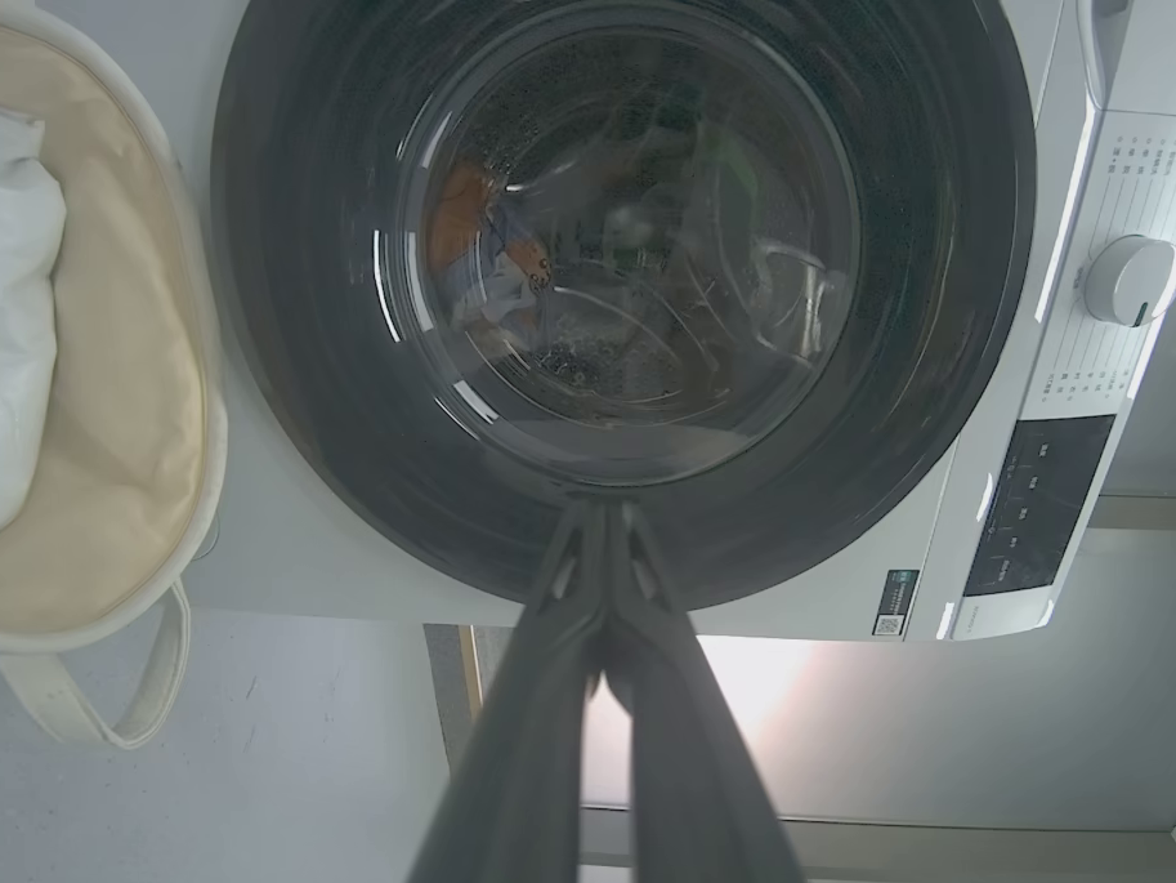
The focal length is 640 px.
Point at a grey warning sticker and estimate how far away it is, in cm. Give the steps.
Location: (899, 578)
Opposite edges: (887, 634), (904, 570)
Size in pixels = sqrt((904 - 887)**2 + (634 - 570)**2) = 66 px
Actual size ~ 5.4 cm
Depth = focal length * actual size / size in pixels = 640 * 5.4 / 66 = 52.4 cm
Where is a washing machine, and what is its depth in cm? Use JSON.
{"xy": [721, 262], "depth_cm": 43.5}
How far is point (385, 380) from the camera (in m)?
0.446
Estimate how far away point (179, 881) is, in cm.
71.4
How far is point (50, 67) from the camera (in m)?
0.352
